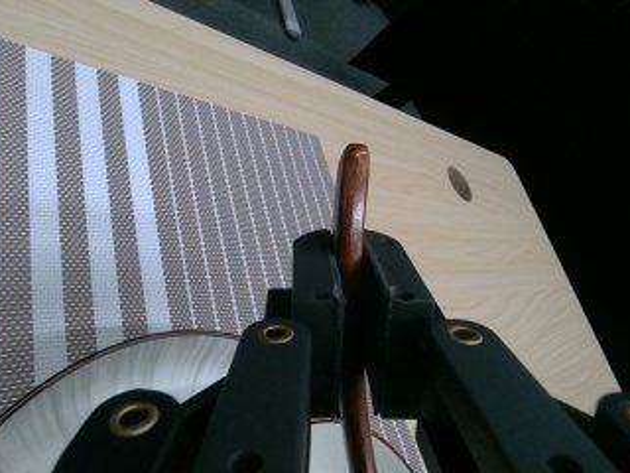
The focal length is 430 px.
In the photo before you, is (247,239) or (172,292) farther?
(247,239)

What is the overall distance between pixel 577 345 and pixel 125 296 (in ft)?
1.902

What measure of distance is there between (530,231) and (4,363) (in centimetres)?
64.1

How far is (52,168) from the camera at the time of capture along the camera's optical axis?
7.61 inches

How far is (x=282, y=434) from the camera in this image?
0.051 m

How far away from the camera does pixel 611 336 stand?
0.935 metres

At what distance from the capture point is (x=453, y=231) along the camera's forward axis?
0.456 m

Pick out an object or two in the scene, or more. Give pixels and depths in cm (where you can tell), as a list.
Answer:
- bowl [85, 414]
- handle [353, 194]: 9.3 cm

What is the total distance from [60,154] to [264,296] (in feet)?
0.416

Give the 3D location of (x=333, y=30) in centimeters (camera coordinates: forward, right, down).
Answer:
(204.8, 8.9, -98.8)

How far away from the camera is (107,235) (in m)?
0.198

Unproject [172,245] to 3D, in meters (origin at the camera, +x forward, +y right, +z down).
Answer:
(0.219, -0.074, 0.005)

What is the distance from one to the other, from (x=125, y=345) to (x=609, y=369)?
2.230 ft

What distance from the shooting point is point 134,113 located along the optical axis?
9.40 inches

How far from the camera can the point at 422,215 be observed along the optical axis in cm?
42.2

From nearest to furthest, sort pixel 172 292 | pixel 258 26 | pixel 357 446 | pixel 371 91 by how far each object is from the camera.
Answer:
pixel 357 446
pixel 172 292
pixel 258 26
pixel 371 91

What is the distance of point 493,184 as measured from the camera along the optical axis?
607 mm

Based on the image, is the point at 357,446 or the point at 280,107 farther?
the point at 280,107
